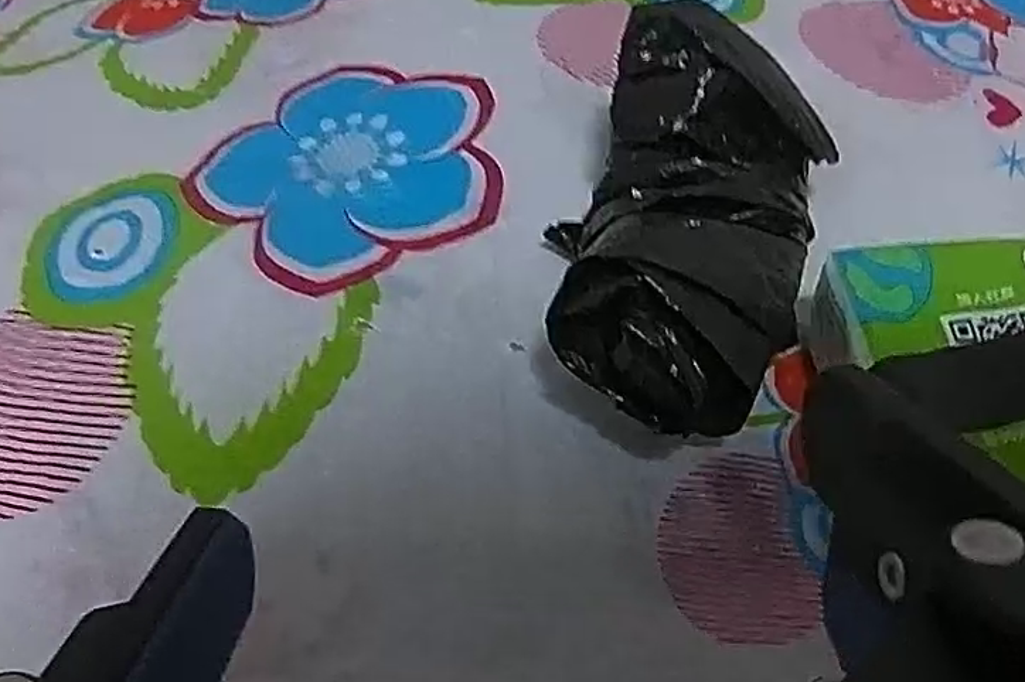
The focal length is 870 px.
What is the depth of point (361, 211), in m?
0.210
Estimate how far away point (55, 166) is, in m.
0.228
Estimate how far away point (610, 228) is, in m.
0.161
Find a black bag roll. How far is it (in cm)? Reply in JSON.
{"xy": [688, 249], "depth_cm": 15.1}
